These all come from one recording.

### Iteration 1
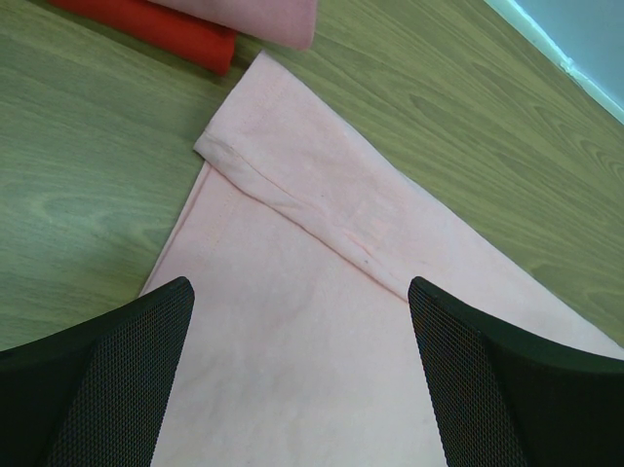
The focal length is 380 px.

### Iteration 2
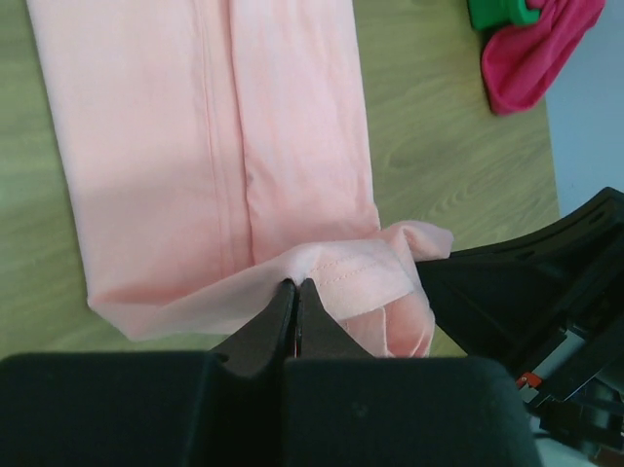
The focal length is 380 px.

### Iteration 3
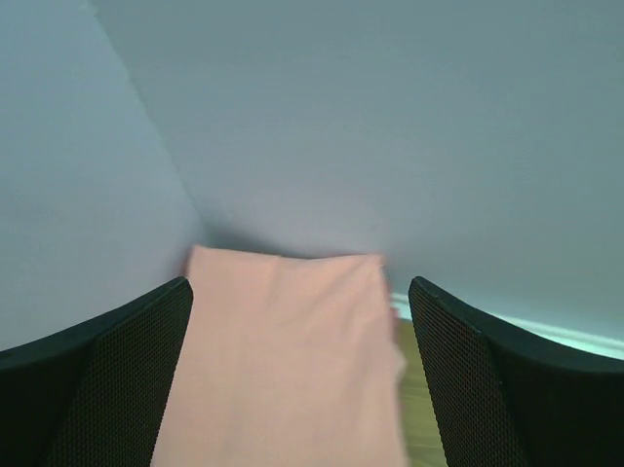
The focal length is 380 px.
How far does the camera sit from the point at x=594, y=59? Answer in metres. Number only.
0.207
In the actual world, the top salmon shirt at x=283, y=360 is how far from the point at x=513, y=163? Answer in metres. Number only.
0.285
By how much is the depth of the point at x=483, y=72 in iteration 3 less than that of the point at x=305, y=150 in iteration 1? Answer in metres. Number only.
0.037
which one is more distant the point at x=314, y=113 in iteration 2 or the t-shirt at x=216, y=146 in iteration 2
point at x=314, y=113 in iteration 2
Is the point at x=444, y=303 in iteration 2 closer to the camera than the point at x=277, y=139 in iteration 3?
Yes.
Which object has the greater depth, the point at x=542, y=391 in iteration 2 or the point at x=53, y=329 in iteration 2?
point at x=53, y=329 in iteration 2
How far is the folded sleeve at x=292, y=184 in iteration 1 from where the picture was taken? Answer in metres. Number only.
0.261
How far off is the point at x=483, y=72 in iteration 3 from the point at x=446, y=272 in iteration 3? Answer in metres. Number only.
0.249
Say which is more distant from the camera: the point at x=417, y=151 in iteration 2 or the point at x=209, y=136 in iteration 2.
point at x=417, y=151 in iteration 2
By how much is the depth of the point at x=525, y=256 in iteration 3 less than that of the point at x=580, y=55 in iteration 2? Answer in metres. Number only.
0.182
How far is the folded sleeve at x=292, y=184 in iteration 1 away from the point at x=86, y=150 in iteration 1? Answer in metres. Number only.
0.123
